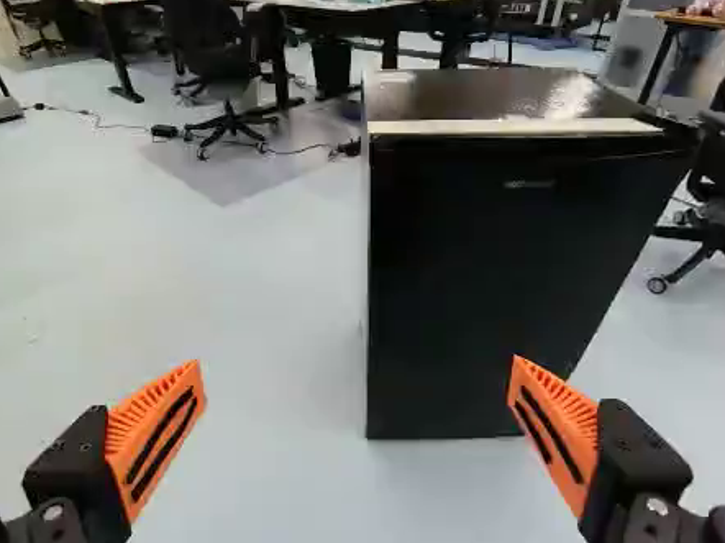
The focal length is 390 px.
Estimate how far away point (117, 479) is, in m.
0.118
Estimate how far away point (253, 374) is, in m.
1.183
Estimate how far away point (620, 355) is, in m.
1.247
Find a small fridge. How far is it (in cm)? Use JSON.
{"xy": [507, 268], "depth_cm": 67.1}
